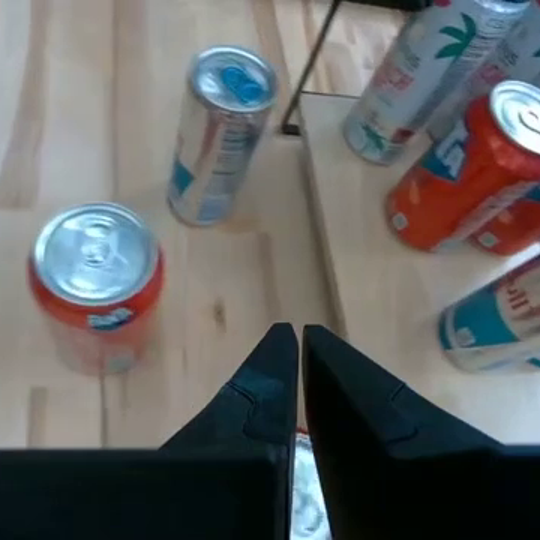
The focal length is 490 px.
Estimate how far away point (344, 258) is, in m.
0.354
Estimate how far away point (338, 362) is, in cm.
8.4
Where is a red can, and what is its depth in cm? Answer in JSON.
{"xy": [500, 150], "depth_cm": 27.4}
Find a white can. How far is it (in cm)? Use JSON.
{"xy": [450, 35], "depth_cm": 29.7}
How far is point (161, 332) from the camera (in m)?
0.342
